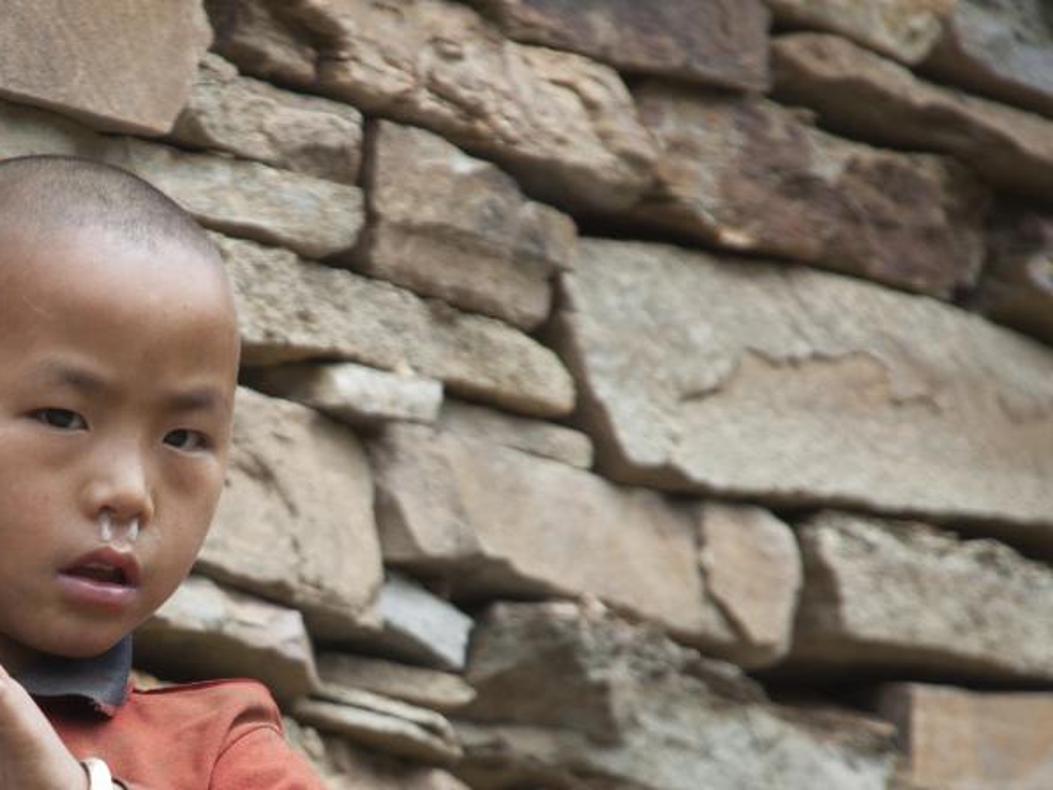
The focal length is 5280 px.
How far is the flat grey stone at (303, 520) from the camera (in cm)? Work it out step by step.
Endpoints: (326, 418), (282, 604)
True size ≈ 24.0 cm
Size in pixels = √((326 − 282)² + (604 − 418)²) = 191 px
Depth = focal length × true size ÷ size in pixels = 5280 × 24.0 ÷ 191 = 663.5 cm
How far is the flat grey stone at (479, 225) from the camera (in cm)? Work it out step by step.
Endpoints: (363, 190), (568, 263)
True size ≈ 29.3 cm
Size in pixels = √((568 − 363)² + (263 − 190)²) = 218 px
Depth = focal length × true size ÷ size in pixels = 5280 × 29.3 ÷ 218 = 709.7 cm
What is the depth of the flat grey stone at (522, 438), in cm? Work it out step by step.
Endpoints: (441, 410), (594, 453)
True size ≈ 22.0 cm
Size in pixels = √((594 − 441)² + (453 − 410)²) = 159 px
Depth = focal length × true size ÷ size in pixels = 5280 × 22.0 ÷ 159 = 730.6 cm
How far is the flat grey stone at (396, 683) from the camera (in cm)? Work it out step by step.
Endpoints: (317, 660), (474, 699)
True size ≈ 21.2 cm
Size in pixels = √((474 − 317)² + (699 − 660)²) = 162 px
Depth = focal length × true size ÷ size in pixels = 5280 × 21.2 ÷ 162 = 691.0 cm
